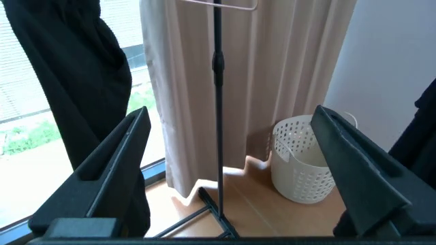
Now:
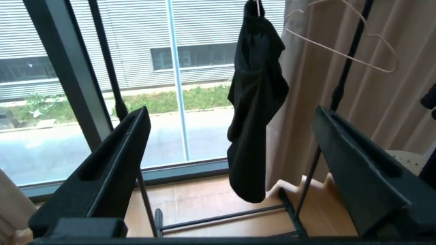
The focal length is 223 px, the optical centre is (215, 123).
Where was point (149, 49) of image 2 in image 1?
out of view
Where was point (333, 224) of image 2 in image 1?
[260, 209]
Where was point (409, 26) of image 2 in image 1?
out of view
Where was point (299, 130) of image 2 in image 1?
[201, 118]
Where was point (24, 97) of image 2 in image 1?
out of view
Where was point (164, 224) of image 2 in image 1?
out of view
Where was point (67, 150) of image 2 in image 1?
out of view
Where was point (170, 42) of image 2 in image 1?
out of view
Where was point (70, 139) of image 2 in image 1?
out of view
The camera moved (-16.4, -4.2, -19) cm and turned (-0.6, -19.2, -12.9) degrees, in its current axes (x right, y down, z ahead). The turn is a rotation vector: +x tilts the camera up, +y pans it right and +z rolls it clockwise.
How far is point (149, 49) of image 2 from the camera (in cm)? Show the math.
Same point in image 1: out of view, so can't triangulate
Depth ≈ 106.0 cm
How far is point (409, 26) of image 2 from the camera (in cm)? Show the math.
Same point in image 1: out of view, so can't triangulate
Depth ≈ 82.9 cm
